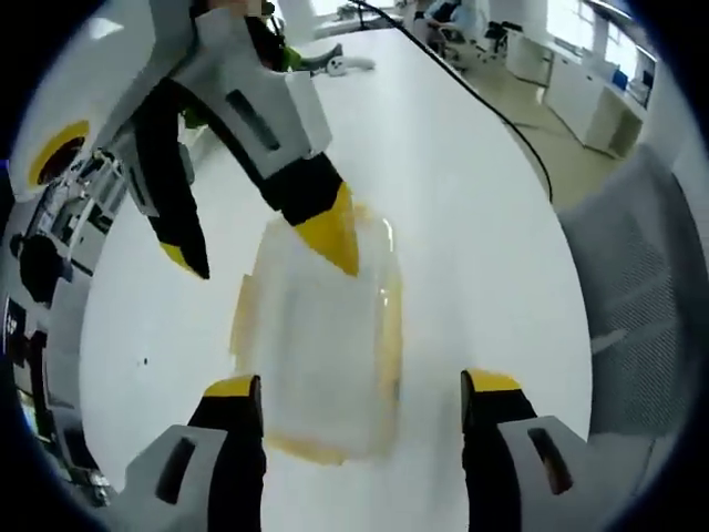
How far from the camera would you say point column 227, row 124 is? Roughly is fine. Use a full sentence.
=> The distance between the lens and point column 227, row 124 is 6 cm.
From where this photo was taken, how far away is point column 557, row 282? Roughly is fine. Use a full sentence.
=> The depth at point column 557, row 282 is 19 cm.
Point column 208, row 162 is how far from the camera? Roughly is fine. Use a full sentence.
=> Point column 208, row 162 sits 40 cm from the camera.
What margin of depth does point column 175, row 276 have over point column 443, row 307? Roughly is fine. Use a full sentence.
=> The offset in depth of point column 175, row 276 relative to point column 443, row 307 is 8 cm.
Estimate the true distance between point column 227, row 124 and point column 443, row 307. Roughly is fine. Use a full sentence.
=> The actual distance between point column 227, row 124 and point column 443, row 307 is close to 21 cm.
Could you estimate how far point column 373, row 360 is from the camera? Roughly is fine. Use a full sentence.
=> Seen from the camera, point column 373, row 360 lies at a depth of 19 cm.
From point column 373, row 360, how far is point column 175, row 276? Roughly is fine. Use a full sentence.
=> Taking depth into account, point column 373, row 360 and point column 175, row 276 are 31 cm apart.
